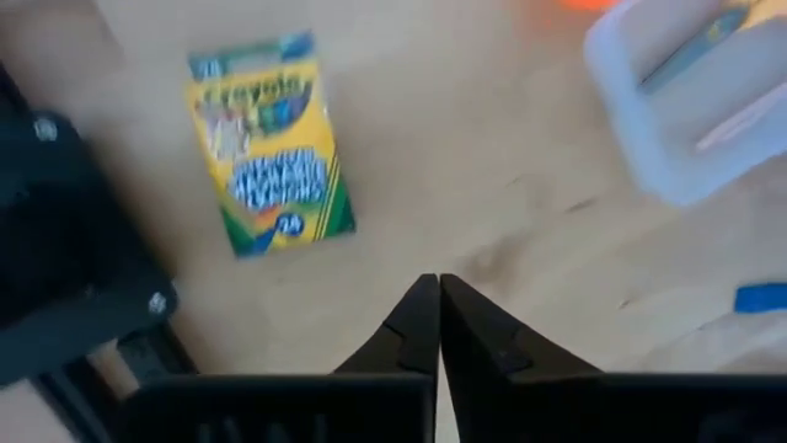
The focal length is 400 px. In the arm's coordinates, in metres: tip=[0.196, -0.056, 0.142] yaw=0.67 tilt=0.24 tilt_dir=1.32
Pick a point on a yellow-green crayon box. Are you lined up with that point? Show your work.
Yellow-green crayon box: at (255, 87)
Going straight down, the gripper lands at: (368, 208)
Gap right in the image: about -0.061 m
Gap up in the image: about 0.070 m
Image right, in the arm's axes = (cos(yaw), sin(yaw)) = (cos(0.67), sin(0.67)) = (0.784, 0.621)
Image up, in the arm's axes = (-sin(yaw), cos(yaw)) = (-0.621, 0.784)
Move = gap right * image right + gap up * image up = -0.061 * (0.784, 0.621) + 0.070 * (-0.621, 0.784) = (-0.091, 0.017) m
Target = tip + move = (0.196, -0.056) + (-0.091, 0.017) = (0.105, -0.039) m
Distance to move = sqrt((-0.091)^2 + 0.017^2) = 0.093 m
Lined up (within 0.02 m)? 0.093 >= 0.02, so no
